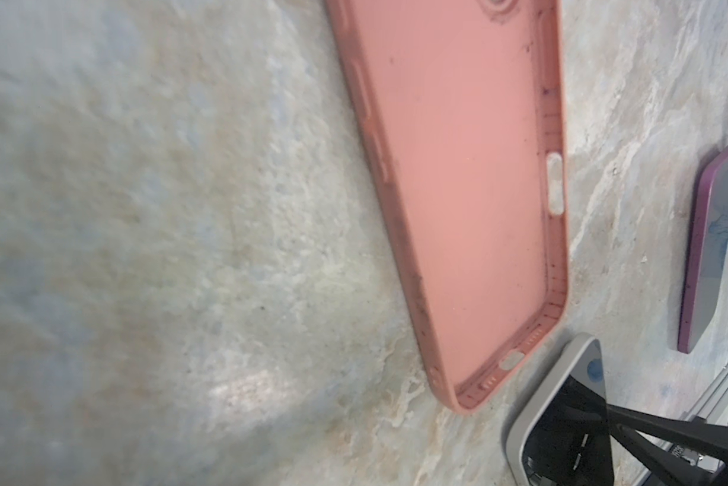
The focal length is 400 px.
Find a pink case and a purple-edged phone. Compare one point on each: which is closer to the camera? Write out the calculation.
Pink case: pixel (450, 59), depth ≈ 10.9 cm
Purple-edged phone: pixel (715, 203), depth ≈ 27.8 cm
Compare the depths: 10.9 < 27.8
Closer: pink case
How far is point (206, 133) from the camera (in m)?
0.076
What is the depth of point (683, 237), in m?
0.280
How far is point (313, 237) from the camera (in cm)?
9.5
